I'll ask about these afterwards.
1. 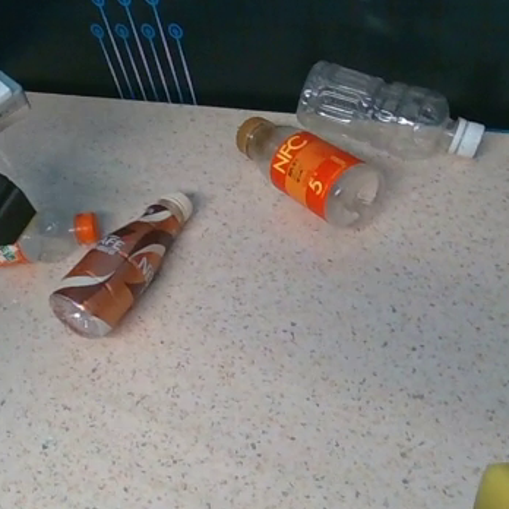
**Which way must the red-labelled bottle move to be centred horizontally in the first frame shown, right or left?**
Right.

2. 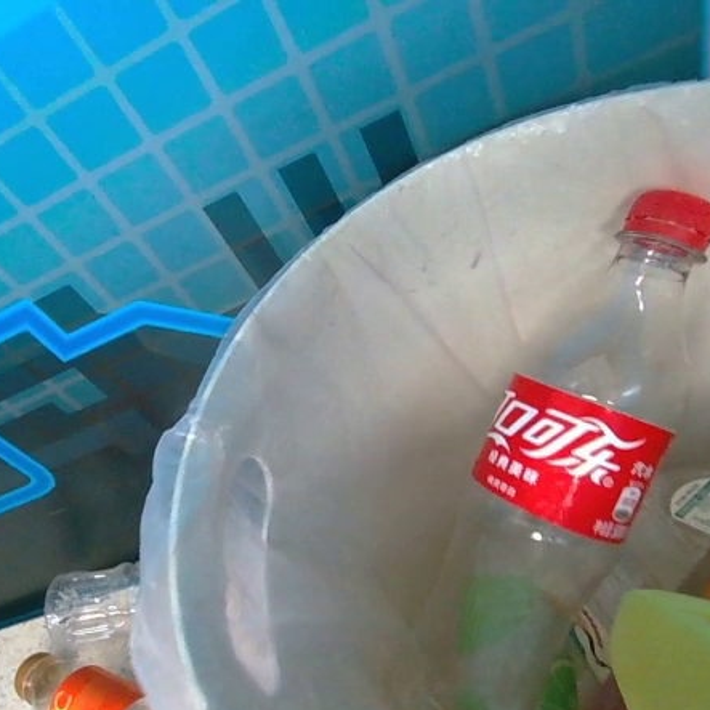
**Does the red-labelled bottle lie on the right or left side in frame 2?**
Right.

